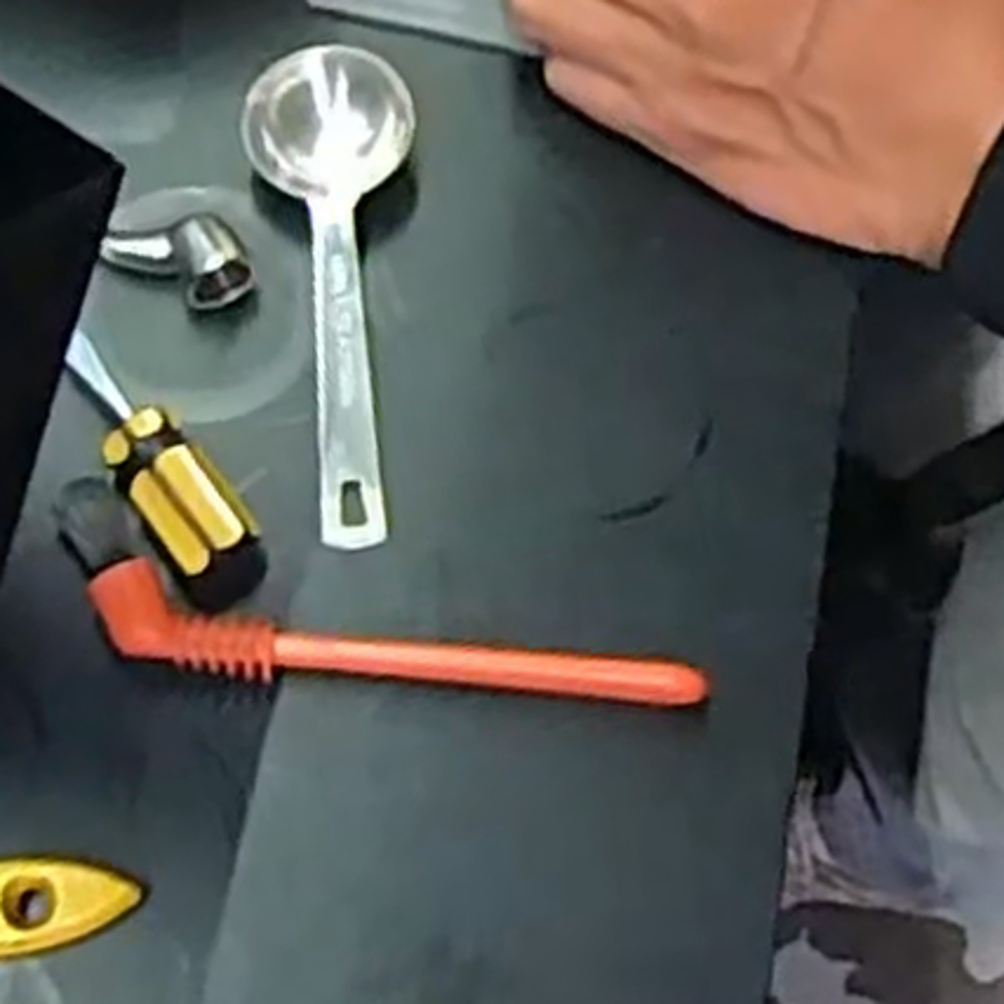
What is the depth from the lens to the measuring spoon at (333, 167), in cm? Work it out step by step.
Opposite edges: (329, 43), (326, 547)
Real size across the line of sight ≈ 12.9 cm
Size in pixels = sqrt((329 - 326)^2 + (547 - 43)^2) = 504 px
Focal length ≈ 1680 px
Depth = focal length * real size / size in pixels = 1680 * 12.9 / 504 = 43.0 cm
